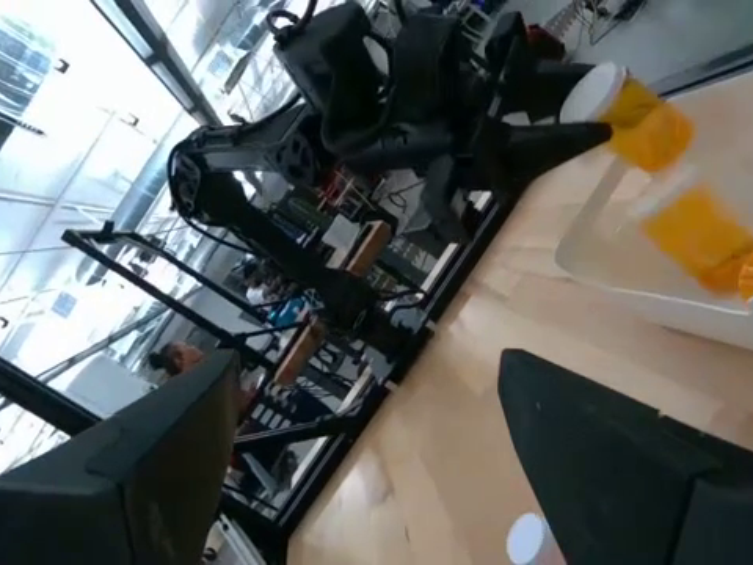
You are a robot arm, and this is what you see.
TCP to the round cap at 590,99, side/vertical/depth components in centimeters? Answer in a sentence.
For the jaws to reach the round cap at 590,99, they need to travel 14.8 centimeters to the right, 5.1 centimeters up and 23.5 centimeters forward.

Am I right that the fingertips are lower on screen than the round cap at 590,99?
Yes.

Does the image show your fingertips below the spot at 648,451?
No.

